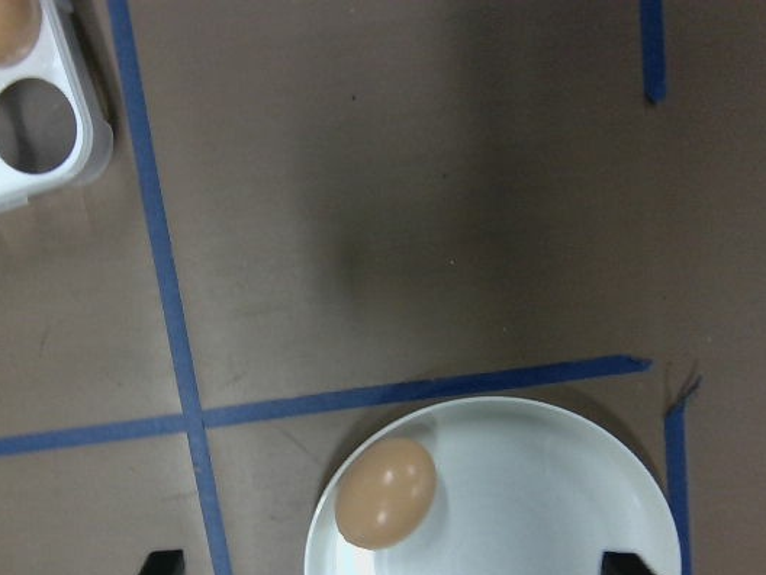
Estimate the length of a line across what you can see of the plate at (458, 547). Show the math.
Actual size ≈ 17.9 cm
Opposite edges: (306, 547), (678, 547)
Size in the image = 678 - 306 = 372 px
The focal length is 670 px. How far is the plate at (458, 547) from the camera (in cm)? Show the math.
Distance from the camera = focal length * actual size / size in the image = 670 * 17.9 / 372 = 32.2 cm
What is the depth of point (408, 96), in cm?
30.8
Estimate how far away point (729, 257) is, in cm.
31.3
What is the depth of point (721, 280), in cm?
31.5
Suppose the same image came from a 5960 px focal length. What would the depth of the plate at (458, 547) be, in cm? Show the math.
Distance from the camera = focal length * actual size / size in the image = 5960 * 17.9 / 372 = 286.8 cm
